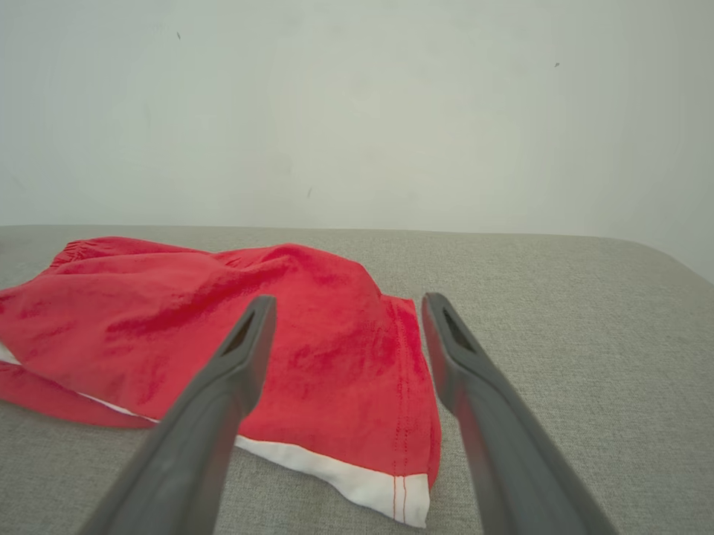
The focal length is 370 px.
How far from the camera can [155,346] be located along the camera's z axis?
0.217 metres

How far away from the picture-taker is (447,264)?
0.382 metres

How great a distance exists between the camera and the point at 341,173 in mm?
655

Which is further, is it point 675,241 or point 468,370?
point 675,241

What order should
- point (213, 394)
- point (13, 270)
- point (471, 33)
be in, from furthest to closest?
point (471, 33)
point (13, 270)
point (213, 394)

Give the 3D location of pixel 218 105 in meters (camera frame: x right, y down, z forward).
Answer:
(-0.231, -0.271, 0.627)

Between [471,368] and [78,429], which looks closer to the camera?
[471,368]

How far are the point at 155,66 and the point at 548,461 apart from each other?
75.2cm

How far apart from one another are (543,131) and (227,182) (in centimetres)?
54.9

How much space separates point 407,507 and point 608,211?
664 millimetres

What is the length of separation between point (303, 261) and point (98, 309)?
0.136 metres

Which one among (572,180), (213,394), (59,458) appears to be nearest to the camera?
(213,394)

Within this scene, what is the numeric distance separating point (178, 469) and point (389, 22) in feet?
2.103

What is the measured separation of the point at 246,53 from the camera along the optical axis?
23.30 inches

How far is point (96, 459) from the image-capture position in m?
0.197

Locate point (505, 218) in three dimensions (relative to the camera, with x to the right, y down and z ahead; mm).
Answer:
(269, -88, 661)

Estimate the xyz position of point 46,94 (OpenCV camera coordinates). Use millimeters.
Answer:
(-546, -305, 646)

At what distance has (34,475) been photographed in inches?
7.46

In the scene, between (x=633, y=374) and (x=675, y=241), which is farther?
(x=675, y=241)

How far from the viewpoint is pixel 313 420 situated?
0.197 m

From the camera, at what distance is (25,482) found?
0.186 metres

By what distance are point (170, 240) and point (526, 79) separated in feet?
1.853

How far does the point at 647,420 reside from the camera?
211 mm
